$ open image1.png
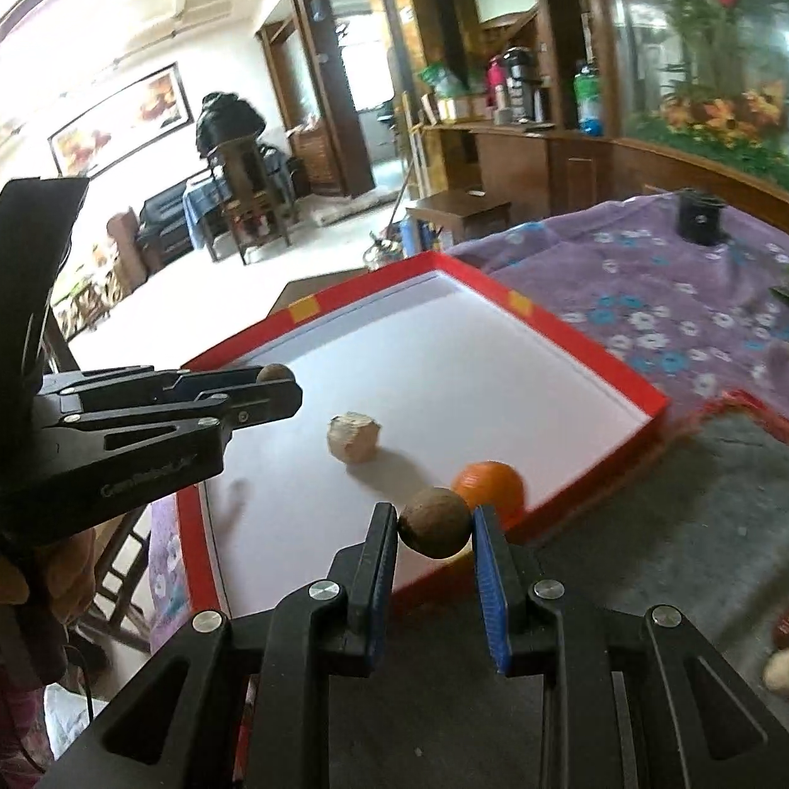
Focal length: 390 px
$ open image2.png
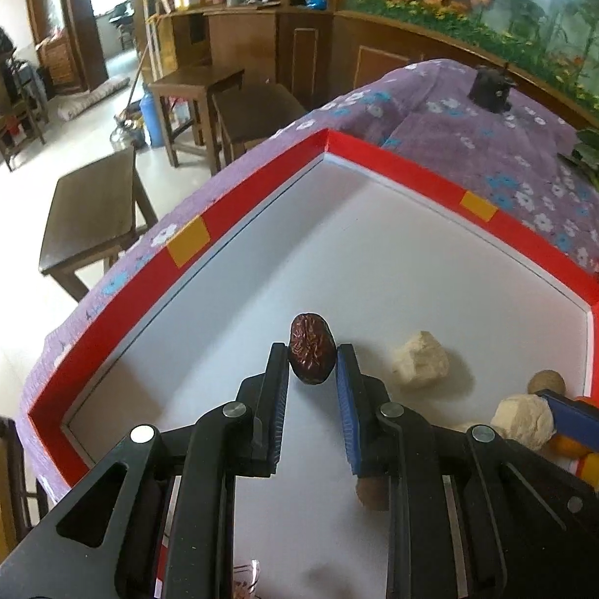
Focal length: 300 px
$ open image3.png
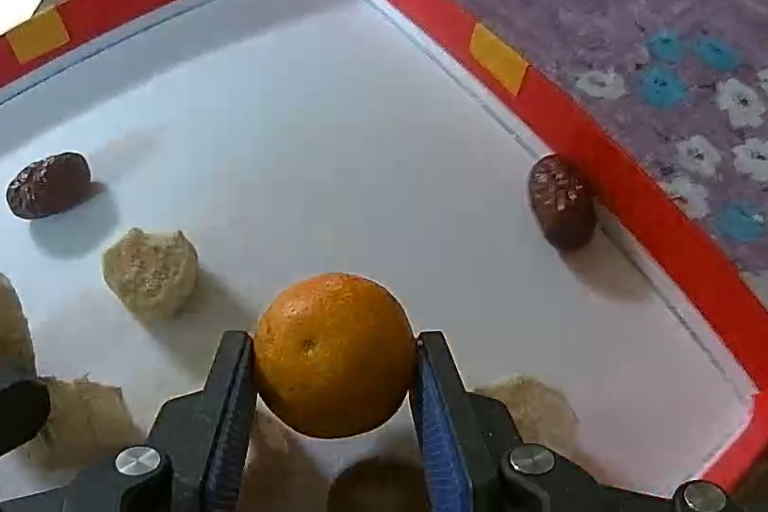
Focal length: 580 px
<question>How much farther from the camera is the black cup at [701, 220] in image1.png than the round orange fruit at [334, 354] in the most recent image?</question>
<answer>24 cm</answer>
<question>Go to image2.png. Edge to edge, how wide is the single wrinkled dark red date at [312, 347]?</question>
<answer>2 cm</answer>
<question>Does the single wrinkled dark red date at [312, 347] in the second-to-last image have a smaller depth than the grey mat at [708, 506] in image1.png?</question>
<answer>yes</answer>
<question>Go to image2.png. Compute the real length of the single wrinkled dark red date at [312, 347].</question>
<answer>3 cm</answer>
